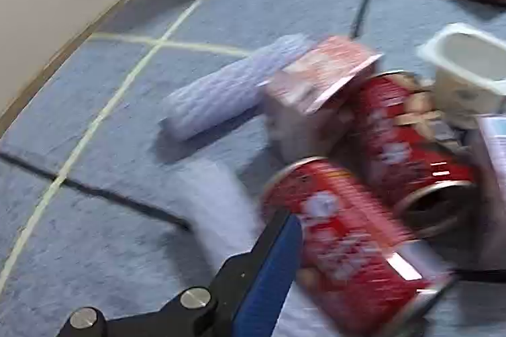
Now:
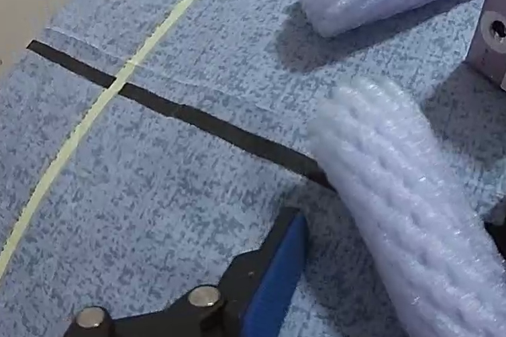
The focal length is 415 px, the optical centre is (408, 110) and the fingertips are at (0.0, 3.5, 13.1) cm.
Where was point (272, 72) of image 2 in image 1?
[152, 166]
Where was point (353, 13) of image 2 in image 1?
[196, 124]
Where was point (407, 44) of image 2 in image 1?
[233, 139]
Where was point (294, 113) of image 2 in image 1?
[164, 189]
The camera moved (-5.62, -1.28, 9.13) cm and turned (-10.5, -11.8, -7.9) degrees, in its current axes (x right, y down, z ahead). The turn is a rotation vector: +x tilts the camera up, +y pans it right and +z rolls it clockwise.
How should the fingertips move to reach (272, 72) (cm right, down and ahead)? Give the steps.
In image 1: (152, 166)
Lens distortion: too large to triangulate
Depth by eye ≈ 15.1 cm
Right of the camera ≈ -5.1 cm
Down from the camera ≈ -1.4 cm
Offset = (right, down, depth) - fingertips = (-5.1, -1.4, 15.1) - (0.0, 3.5, 13.1) = (-5.1, -4.9, 2.0) cm
Between the fingers? no
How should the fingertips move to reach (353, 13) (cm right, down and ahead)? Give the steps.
In image 1: (196, 124)
Lens distortion: too large to triangulate
Depth by eye ≈ 14.9 cm
Right of the camera = (x - centre x) × depth / focal length = (353 - 408) × 14.9 / 415 = -2.0 cm
Down from the camera = (y - centre y) × depth / focal length = (13 - 110) × 14.9 / 415 = -3.5 cm
Offset = (right, down, depth) - fingertips = (-2.0, -3.5, 14.9) - (0.0, 3.5, 13.1) = (-2.0, -7.0, 1.8) cm
Between the fingers? no
